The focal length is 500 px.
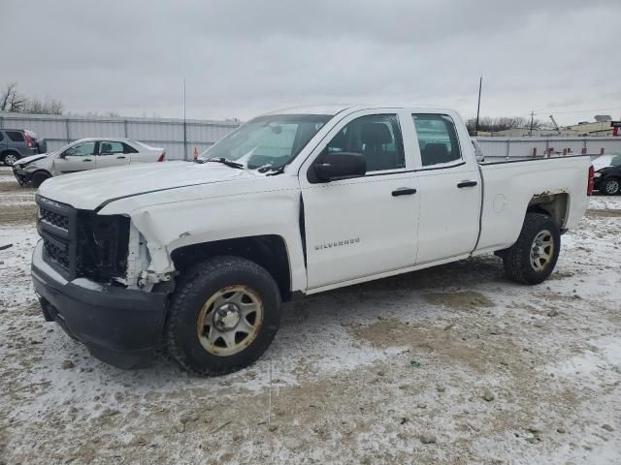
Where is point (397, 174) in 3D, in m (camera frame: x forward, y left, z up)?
(4.24, -0.74, 0.49)

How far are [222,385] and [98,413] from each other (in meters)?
0.78

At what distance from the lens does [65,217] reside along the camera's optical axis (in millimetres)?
3205

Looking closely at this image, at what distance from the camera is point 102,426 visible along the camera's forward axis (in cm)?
292

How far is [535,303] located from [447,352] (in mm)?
1692

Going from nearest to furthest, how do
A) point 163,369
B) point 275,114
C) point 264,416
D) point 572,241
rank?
point 264,416
point 163,369
point 275,114
point 572,241

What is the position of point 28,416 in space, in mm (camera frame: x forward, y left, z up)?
(3008, 1699, -1108)

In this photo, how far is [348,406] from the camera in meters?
3.14

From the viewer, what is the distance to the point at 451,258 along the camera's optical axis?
480 centimetres

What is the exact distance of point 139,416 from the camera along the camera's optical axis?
3027 mm

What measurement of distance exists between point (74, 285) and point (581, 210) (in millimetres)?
5489

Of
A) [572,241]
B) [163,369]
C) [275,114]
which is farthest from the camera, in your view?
[572,241]

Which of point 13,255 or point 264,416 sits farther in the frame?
point 13,255

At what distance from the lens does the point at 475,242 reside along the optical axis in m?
4.92

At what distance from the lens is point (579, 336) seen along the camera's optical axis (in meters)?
4.26

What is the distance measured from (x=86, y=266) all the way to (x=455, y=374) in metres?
2.62

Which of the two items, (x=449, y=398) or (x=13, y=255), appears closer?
(x=449, y=398)

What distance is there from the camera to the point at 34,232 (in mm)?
7965

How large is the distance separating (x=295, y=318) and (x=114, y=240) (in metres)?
2.05

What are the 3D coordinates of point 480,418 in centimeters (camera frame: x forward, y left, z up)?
(302, -103, -113)

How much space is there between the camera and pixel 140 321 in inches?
119

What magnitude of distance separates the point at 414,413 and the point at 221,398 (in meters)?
1.22

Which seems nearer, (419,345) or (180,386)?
(180,386)
